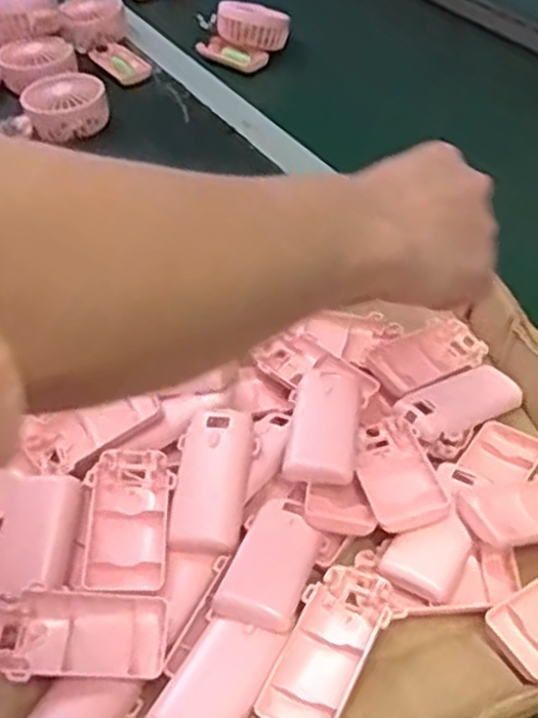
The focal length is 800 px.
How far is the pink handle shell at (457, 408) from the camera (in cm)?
54.9
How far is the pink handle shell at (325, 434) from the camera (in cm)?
52.1
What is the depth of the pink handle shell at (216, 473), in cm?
49.5
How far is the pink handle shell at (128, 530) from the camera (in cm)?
47.4
